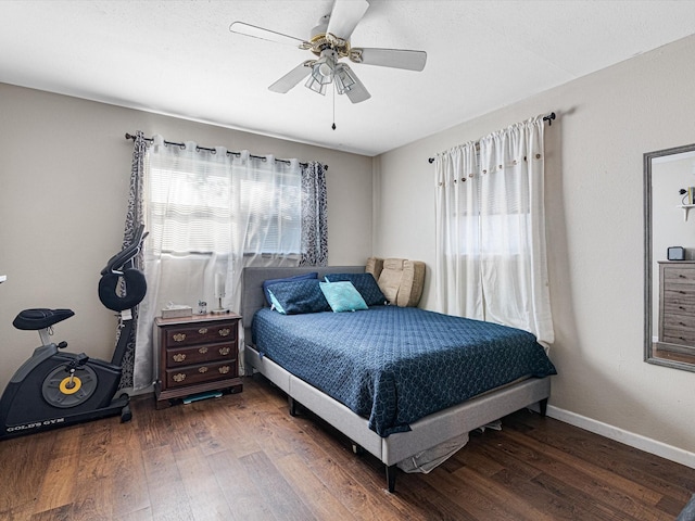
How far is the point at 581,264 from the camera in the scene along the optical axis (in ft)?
8.57

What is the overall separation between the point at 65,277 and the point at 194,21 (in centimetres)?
227

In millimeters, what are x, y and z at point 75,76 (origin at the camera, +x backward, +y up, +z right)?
(-2605, 1358, -2007)

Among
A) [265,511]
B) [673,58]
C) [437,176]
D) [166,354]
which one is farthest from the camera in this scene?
[437,176]

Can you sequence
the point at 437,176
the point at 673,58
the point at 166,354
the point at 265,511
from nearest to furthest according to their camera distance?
the point at 265,511, the point at 673,58, the point at 166,354, the point at 437,176

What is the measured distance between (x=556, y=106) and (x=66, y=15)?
3294 mm

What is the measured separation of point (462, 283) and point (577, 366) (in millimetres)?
1144

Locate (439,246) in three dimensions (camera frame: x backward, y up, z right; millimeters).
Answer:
(-3641, 140, 946)

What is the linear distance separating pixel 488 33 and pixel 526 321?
2.10 meters

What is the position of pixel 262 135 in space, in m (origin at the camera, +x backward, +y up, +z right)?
(-3.87, 1.38, -0.93)

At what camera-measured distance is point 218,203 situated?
11.6 feet

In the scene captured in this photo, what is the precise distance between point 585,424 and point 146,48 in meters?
3.97

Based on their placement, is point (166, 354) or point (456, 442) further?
point (166, 354)

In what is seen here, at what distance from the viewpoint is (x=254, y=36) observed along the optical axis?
70.3 inches

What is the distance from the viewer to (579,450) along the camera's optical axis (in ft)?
7.48

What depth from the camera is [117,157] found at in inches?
123

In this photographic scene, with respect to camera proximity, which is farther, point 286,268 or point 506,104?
point 286,268

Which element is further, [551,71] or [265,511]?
[551,71]

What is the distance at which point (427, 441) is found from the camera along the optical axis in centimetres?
195

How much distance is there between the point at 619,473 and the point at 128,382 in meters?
3.67

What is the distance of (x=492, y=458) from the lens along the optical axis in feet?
7.21

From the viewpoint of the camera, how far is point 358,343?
2.29 m

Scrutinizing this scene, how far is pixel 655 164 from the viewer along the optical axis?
226 cm
